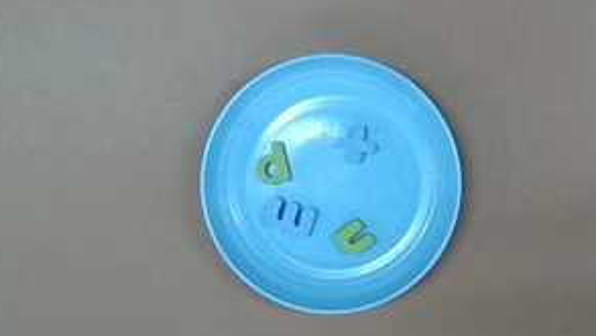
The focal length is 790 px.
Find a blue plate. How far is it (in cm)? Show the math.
Location: (413, 174)
Edges: (200, 184), (462, 184)
Size in the image = 462 - 200 = 262 px
Real size ≈ 20.1 cm
Depth = focal length * real size / size in the image = 790 * 20.1 / 262 = 60.6 cm
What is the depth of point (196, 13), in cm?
61.8
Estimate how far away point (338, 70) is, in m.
0.610
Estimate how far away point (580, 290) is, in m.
0.642
